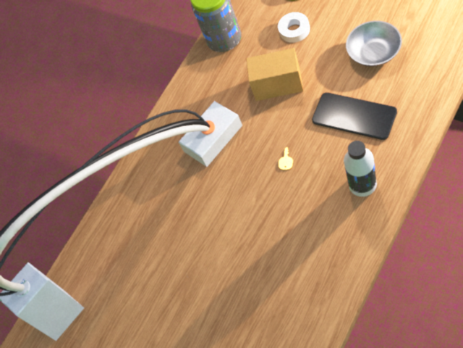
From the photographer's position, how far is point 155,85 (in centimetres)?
279.1

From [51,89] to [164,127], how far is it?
1663mm

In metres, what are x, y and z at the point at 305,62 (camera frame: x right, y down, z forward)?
(0.153, -0.229, 1.536)

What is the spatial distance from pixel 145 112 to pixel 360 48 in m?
1.359

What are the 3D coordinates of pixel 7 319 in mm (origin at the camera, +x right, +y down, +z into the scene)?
(-745, 483, 2473)

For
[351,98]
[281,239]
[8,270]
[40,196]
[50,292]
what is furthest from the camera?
[8,270]

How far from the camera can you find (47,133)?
2.805 meters

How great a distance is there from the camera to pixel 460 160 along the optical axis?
2.365 m

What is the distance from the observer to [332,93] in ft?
4.840

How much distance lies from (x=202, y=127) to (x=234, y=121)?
6.9cm

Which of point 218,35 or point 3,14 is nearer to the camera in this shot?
point 218,35

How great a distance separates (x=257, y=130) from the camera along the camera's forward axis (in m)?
1.485

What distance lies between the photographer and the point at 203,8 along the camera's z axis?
1.477 m

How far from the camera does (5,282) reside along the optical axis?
1186 mm

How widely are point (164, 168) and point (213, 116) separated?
0.144m

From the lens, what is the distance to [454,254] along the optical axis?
2.228 m

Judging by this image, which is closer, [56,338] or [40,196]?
[40,196]

